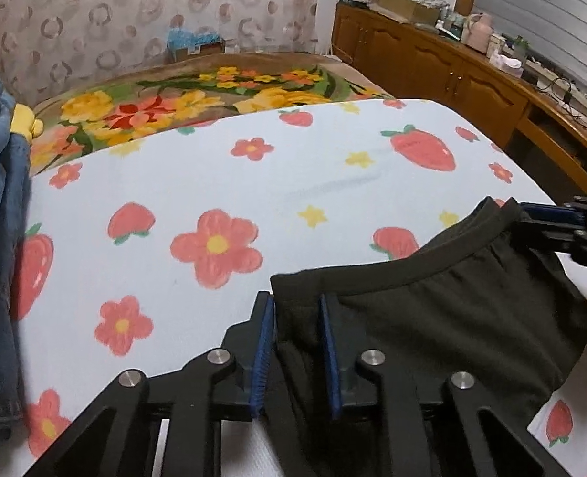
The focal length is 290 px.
**How much farther from the viewer is the surface at (x=335, y=190) than the surface at (x=189, y=233)? (in centimetres)**
3.4 centimetres.

**How much distance separates the camera from the surface at (x=299, y=125)? (in centimetres)**
24.5 centimetres.

**How far is the surface at (x=335, y=190) located from the surface at (x=299, y=125)? (in centimetres)**
8.5 centimetres.

**Taking 10 centimetres as the threshold, is the surface at (x=411, y=407) beyond it from the camera? (yes/no)**
No.

**What's the distance to the surface at (x=138, y=244) from the camera position? (in centimetres)**
15.4 centimetres.

**Who's farther from the camera here, the surface at (x=233, y=434) or the surface at (x=146, y=296)?**
The surface at (x=146, y=296).

**Please compute the straight-line distance between the surface at (x=411, y=407) and the surface at (x=138, y=244). (in centimetres)**
15.6 centimetres.

